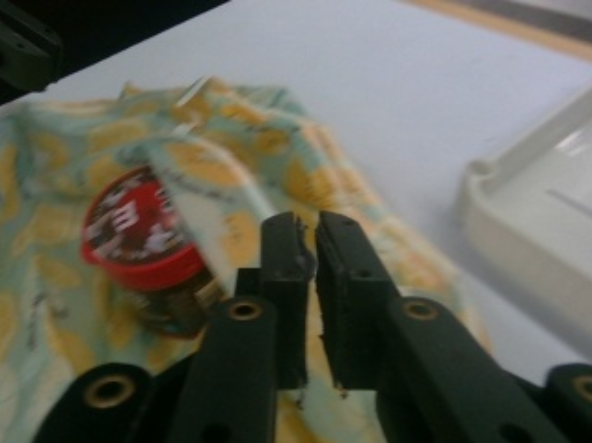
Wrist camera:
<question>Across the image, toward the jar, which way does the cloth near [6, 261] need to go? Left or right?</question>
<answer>right</answer>
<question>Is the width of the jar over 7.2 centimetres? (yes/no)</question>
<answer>no</answer>
